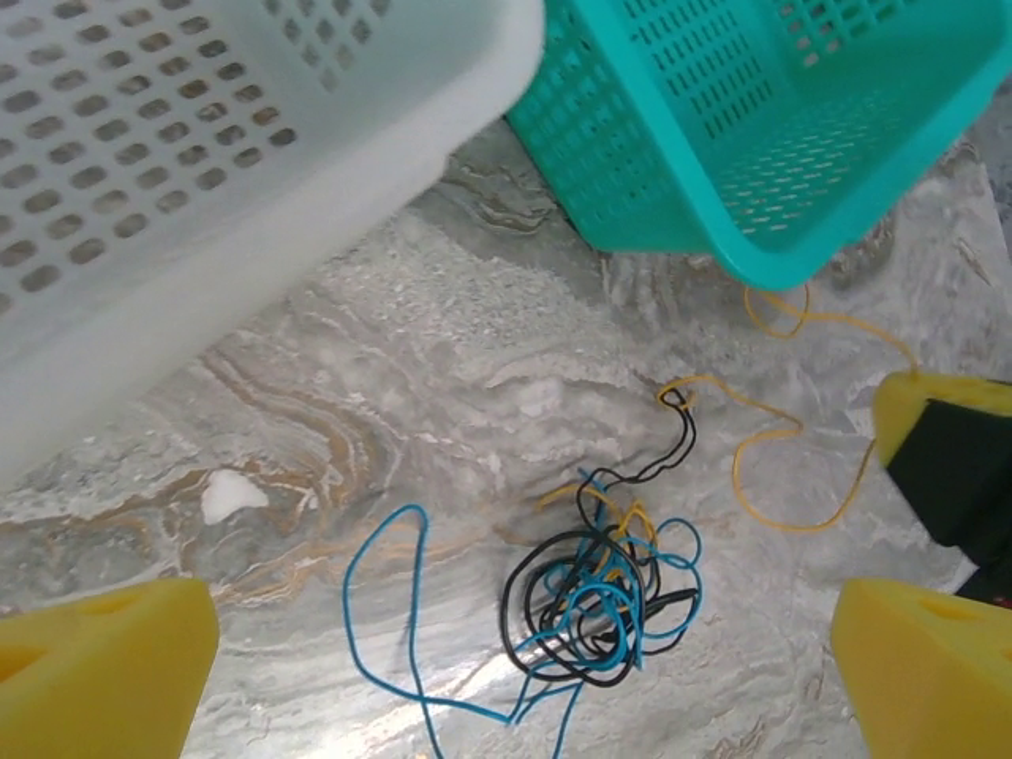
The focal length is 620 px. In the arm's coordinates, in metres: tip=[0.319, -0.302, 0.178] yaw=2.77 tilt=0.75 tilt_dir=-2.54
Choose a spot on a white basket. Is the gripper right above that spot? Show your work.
White basket: at (198, 146)
Going straight down, the gripper lands at: (324, 531)
Offset right in the image ≈ -0.053 m
Offset up in the image ≈ 0.136 m
Image right, in the arm's axes = (cos(yaw), sin(yaw)) = (cos(2.77), sin(2.77)) = (-0.932, 0.363)
Image up, in the arm's axes = (-sin(yaw), cos(yaw)) = (-0.363, -0.932)
Move = offset right * image right + offset up * image up = -0.053 * (-0.932, 0.363) + 0.136 * (-0.363, -0.932) = (0.000, -0.146) m
New position = tip + move = (0.319, -0.302) + (0.000, -0.146) = (0.319, -0.448) m
Length of the move = sqrt(0.000^2 + (-0.146)^2) = 0.146 m
Lined up (within 0.02 m)? 0.146 >= 0.02, so no
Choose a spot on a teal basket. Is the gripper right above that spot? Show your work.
Teal basket: at (750, 133)
Going straight down, the gripper lands at: (324, 531)
Offset right in the image ≈ 0.222 m
Offset up in the image ≈ 0.212 m
Image right, in the arm's axes = (cos(yaw), sin(yaw)) = (cos(2.77), sin(2.77)) = (-0.932, 0.363)
Image up, in the arm's axes = (-sin(yaw), cos(yaw)) = (-0.363, -0.932)
Move = offset right * image right + offset up * image up = 0.222 * (-0.932, 0.363) + 0.212 * (-0.363, -0.932) = (-0.284, -0.117) m
New position = tip + move = (0.319, -0.302) + (-0.284, -0.117) = (0.035, -0.419) m
Length of the move = sqrt((-0.284)^2 + (-0.117)^2) = 0.307 m
Lined up (within 0.02 m)? 0.307 >= 0.02, so no
